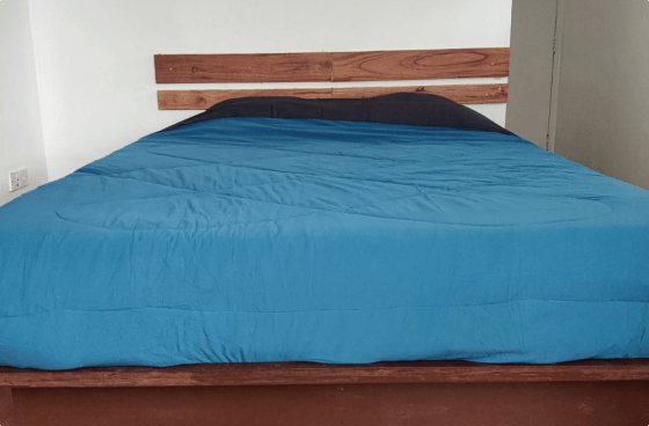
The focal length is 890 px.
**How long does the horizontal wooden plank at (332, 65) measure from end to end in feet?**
5.4 ft

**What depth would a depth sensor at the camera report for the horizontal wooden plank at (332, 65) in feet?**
13.9 ft

